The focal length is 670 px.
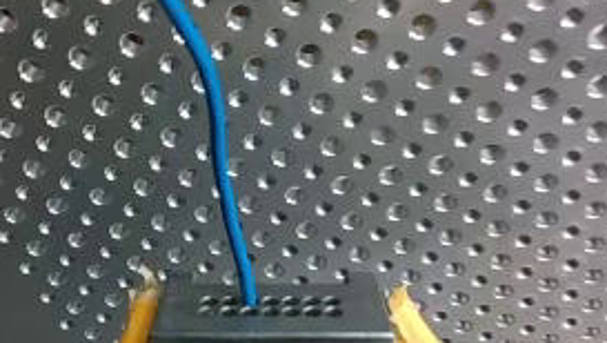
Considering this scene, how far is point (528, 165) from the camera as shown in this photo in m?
0.279

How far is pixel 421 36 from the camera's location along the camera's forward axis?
0.245 m

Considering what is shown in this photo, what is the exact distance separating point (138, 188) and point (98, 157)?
22 millimetres

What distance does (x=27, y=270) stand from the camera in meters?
0.302

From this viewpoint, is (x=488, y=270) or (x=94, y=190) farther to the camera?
(x=488, y=270)

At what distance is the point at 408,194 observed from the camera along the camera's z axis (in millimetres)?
284

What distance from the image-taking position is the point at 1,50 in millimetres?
240

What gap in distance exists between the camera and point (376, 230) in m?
0.300

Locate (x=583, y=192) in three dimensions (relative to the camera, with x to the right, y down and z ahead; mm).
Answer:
(116, 9, 287)

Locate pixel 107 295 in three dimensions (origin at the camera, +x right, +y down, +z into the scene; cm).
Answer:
(-9.4, 5.9, 31.3)

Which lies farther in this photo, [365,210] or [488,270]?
[488,270]

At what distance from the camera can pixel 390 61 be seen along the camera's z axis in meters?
0.251

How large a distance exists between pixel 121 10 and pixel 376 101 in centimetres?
9.9

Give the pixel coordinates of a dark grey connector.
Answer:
(270, 330)

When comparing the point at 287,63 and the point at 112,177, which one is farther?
the point at 112,177

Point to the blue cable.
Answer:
[221,128]

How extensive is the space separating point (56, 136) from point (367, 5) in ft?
0.423

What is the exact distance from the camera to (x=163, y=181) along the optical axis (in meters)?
0.275

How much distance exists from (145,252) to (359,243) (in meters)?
0.097
